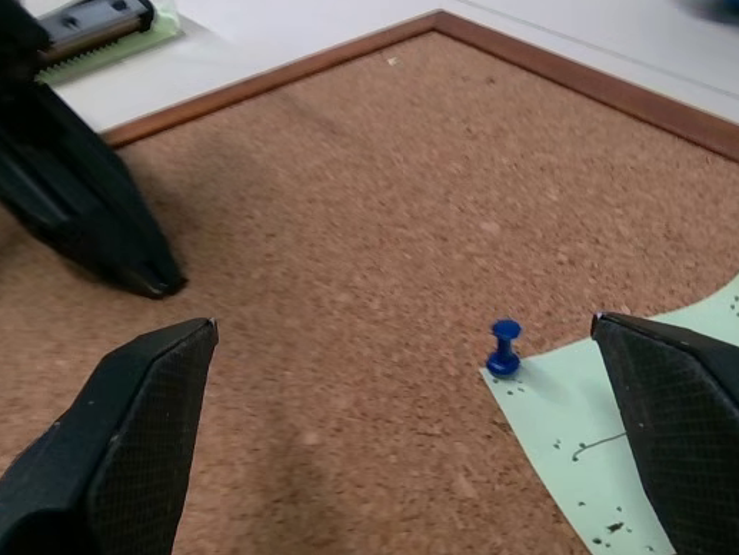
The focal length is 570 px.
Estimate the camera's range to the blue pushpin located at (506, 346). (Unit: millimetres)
Roughly 130 mm.

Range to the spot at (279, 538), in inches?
Roughly 4.5 in.

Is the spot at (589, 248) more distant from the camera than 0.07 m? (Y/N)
Y.

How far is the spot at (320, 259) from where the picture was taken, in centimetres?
Roughly 17.5 cm.

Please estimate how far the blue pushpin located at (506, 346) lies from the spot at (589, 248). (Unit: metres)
Roughly 0.055 m.

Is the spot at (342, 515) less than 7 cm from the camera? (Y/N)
N.

